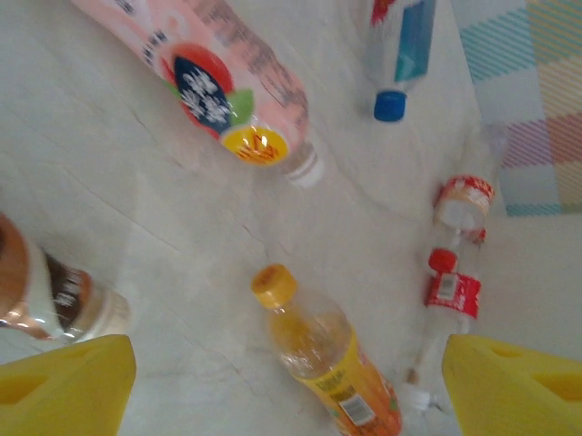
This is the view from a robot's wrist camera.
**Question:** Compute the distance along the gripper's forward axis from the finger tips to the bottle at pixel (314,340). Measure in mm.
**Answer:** About 133 mm.

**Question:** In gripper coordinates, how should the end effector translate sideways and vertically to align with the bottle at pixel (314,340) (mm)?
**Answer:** Right 21 mm, then down 127 mm.

